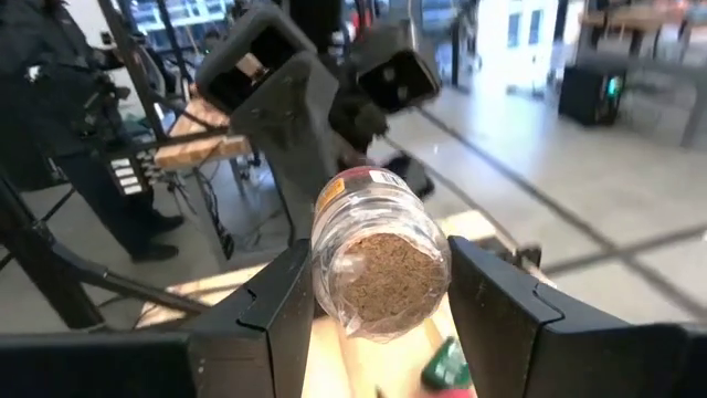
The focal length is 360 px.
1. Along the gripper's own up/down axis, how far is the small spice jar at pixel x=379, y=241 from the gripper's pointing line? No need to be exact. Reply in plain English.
That's 1 cm up, gripper frame.
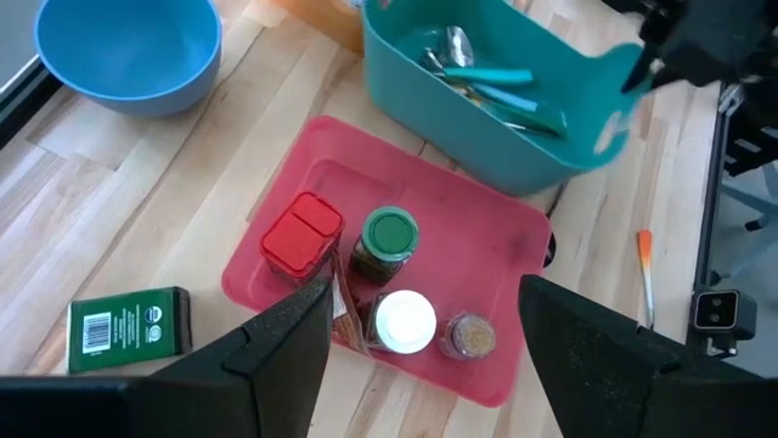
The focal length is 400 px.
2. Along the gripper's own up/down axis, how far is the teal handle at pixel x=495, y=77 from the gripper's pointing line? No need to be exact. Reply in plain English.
That's 6 cm up, gripper frame.
